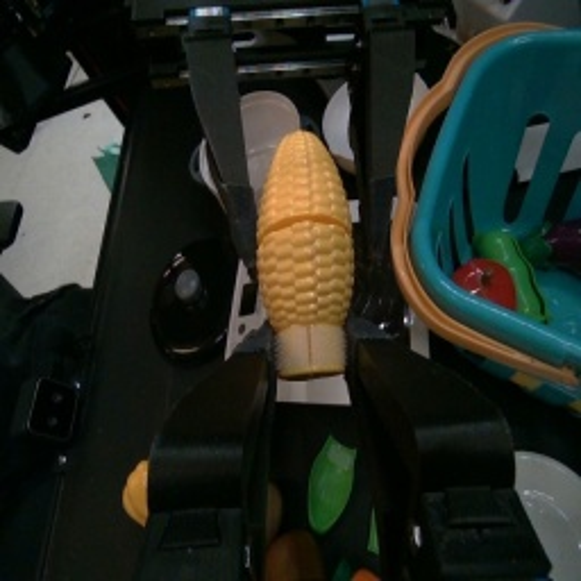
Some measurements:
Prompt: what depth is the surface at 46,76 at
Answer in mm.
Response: approx. 582 mm

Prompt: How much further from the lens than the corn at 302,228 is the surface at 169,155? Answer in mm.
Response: approx. 385 mm

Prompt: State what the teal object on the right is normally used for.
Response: Holding and carrying items

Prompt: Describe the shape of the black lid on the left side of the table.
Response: It is round with a small knob in the middle.

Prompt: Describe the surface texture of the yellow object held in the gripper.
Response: It is covered in rows of raised, rounded bumps that look like kernels.

